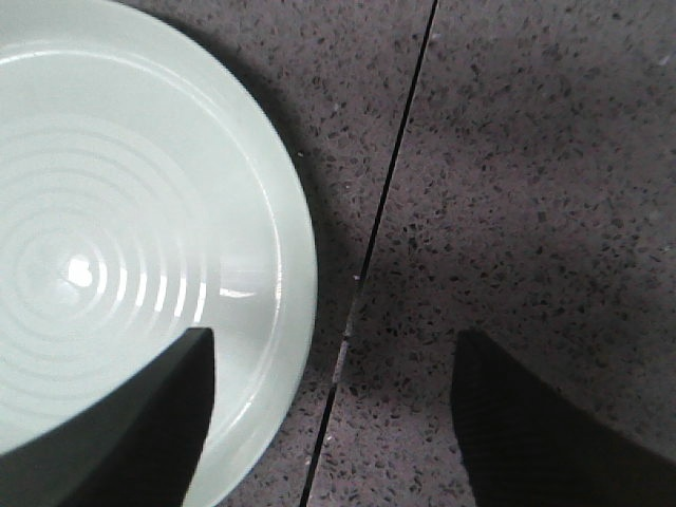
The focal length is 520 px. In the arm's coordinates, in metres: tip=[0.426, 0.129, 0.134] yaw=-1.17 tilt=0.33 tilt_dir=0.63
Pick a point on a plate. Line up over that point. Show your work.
Plate: at (155, 219)
Going straight down, the gripper lands at: (346, 314)
Error right in the image ≈ -0.066 m
Error up in the image ≈ 0.032 m
Image right, in the arm's axes = (cos(yaw), sin(yaw)) = (cos(-1.17), sin(-1.17)) = (0.390, -0.921)
Image up, in the arm's axes = (-sin(yaw), cos(yaw)) = (0.921, 0.390)
Move = error right × image right + error up × image up = -0.066 × (0.390, -0.921) + 0.032 × (0.921, 0.390) = (0.004, 0.073) m
Goal = tip + move = (0.426, 0.129) + (0.004, 0.073) = (0.430, 0.202) m
Distance to move = √(0.004² + 0.073²) = 0.073 m
Lined up to begin with (within 0.02 m)? 0.073 ≥ 0.02, so no
